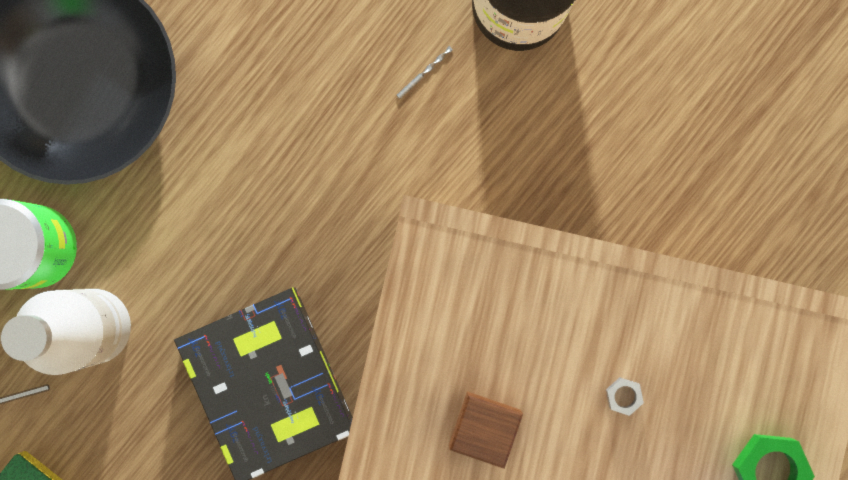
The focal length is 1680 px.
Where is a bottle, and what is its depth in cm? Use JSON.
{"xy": [67, 330], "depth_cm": 116.0}
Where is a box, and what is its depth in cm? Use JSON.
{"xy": [265, 385], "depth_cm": 128.5}
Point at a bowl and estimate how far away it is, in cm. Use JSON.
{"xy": [81, 86], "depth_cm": 133.3}
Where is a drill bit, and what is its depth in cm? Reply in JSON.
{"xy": [421, 75], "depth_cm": 133.3}
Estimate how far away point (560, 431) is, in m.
0.986
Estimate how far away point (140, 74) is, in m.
1.330
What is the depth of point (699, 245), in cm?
133.5
